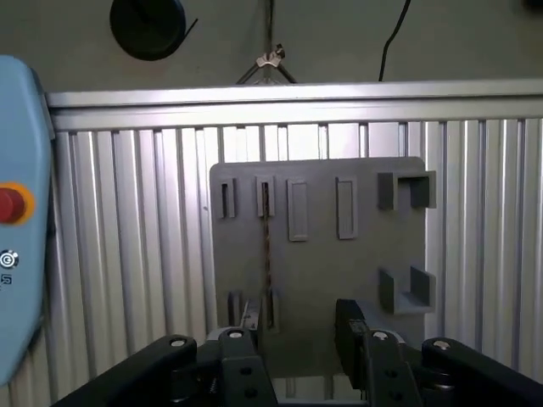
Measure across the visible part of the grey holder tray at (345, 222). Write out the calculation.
Real size: about 21.5 cm
Edge pixels: (322, 161), (330, 374)
Size in pixels = sqrt((330 - 322)^2 + (374 - 161)^2) = 213 px
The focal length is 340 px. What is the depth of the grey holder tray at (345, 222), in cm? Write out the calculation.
Depth = focal length * real size / size in pixels = 340 * 21.5 / 213 = 34.3 cm
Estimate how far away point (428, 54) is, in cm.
112.0
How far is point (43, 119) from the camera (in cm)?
28.6
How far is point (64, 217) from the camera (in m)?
0.319
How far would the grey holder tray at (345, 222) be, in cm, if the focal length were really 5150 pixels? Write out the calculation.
Depth = focal length * real size / size in pixels = 5150 * 21.5 / 213 = 519.8 cm
